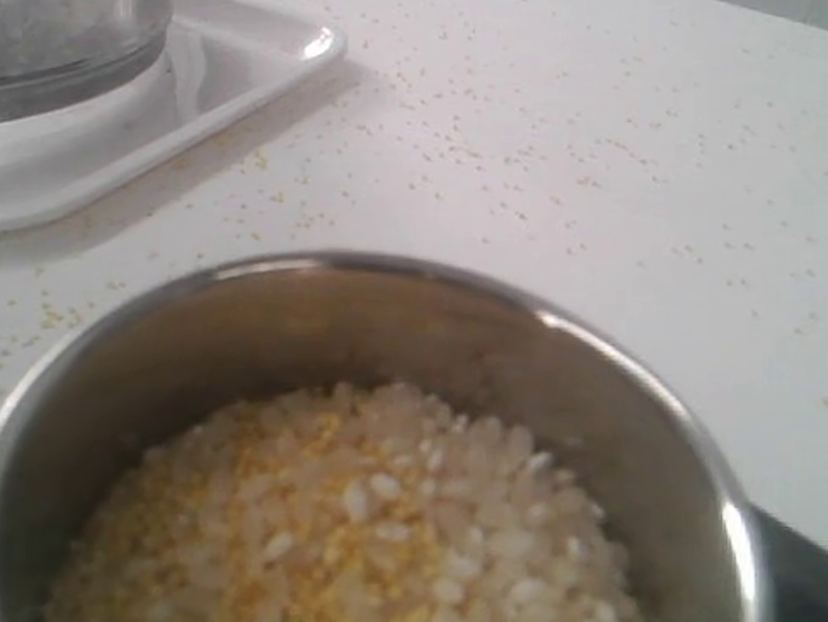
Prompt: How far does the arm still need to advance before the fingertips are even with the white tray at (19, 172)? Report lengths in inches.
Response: ~6.3 inches

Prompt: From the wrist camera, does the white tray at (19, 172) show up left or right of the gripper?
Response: Left

